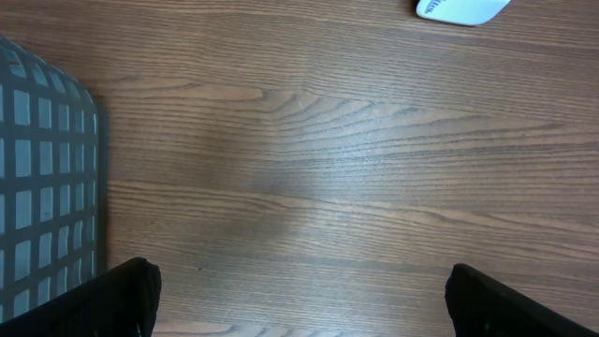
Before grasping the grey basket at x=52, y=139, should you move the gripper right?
No.
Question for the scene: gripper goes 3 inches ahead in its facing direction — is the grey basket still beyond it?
Yes.
